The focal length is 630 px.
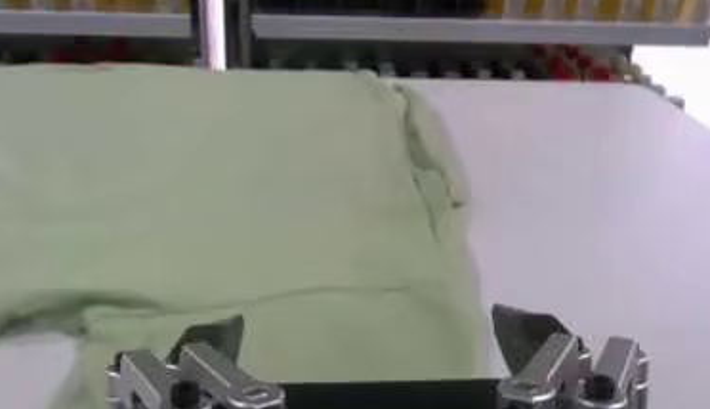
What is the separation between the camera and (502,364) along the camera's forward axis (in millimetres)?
301

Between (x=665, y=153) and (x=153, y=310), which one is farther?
(x=665, y=153)

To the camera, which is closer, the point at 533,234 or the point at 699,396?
the point at 699,396

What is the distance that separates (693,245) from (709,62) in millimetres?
1662

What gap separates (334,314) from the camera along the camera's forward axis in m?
0.32

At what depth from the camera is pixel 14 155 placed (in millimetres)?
456

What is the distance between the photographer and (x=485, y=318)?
0.33m

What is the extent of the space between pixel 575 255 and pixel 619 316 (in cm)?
5.6

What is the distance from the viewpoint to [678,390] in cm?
29.1

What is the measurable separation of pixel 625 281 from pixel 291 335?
7.68 inches

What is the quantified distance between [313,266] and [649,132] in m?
0.36

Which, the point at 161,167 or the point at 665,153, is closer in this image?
the point at 161,167

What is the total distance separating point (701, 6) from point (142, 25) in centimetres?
103.5

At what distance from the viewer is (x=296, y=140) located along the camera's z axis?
0.50m

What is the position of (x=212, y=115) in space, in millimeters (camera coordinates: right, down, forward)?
(-121, -75, 534)

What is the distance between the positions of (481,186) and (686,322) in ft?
0.54

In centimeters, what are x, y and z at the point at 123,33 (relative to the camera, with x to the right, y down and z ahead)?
(-40.5, -29.8, 109.5)

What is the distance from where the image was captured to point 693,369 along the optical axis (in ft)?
0.99

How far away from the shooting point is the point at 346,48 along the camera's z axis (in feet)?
4.48

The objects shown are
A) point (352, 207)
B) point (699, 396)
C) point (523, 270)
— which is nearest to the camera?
point (699, 396)

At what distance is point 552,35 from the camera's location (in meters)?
1.16

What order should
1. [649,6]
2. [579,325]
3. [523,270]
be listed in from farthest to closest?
[649,6] > [523,270] > [579,325]

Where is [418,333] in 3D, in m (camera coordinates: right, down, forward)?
(0.031, 0.063, 0.311)
